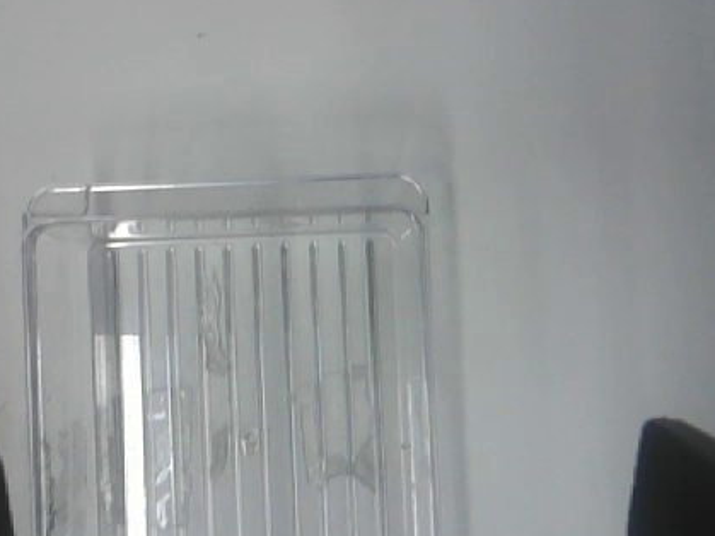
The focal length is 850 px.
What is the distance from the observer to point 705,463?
0.344 feet

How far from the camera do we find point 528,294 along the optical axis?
0.334 m

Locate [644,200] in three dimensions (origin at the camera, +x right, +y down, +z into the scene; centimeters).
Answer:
(10.9, -2.6, 33.5)

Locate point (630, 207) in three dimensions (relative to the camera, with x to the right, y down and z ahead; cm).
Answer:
(10.4, -2.3, 33.5)

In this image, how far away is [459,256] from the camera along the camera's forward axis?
1.094 ft

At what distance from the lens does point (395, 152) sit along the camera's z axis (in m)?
0.326

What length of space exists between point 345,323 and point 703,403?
0.458 feet

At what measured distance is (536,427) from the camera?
334mm

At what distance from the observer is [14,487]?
0.320 meters

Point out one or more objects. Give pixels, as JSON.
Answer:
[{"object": "clear tray", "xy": [227, 193]}]

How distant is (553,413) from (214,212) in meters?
0.153

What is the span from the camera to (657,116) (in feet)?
1.083

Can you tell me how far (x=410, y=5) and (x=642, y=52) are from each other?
8.8cm

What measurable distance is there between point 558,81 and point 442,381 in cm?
12.2

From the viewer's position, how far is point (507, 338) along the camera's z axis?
0.334m
